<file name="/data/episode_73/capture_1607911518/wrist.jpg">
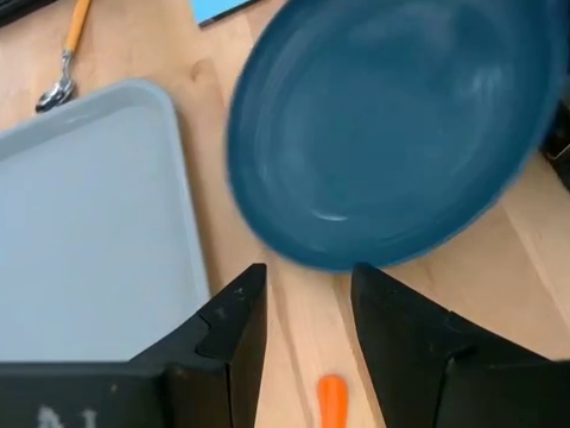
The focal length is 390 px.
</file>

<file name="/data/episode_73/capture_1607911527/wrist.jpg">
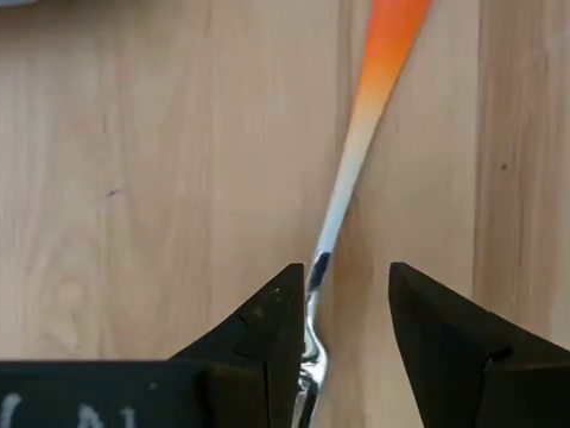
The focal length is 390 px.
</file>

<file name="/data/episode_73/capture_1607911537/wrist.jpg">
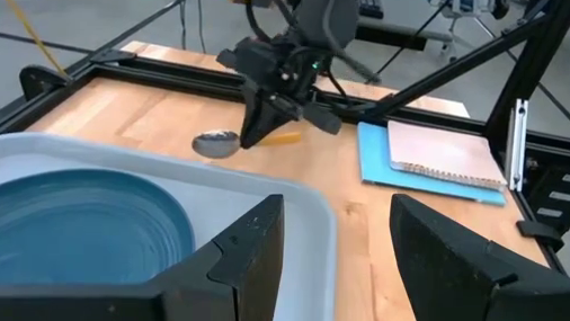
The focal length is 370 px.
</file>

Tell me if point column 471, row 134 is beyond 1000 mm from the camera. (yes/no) No.
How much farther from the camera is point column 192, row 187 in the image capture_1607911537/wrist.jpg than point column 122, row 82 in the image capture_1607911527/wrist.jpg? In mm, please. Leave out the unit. 319
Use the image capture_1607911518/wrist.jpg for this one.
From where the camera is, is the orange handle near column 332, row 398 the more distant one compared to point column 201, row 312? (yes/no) Yes.
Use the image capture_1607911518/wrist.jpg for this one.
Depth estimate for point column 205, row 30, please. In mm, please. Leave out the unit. 424
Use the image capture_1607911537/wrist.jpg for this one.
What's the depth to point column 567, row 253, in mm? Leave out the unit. 1620
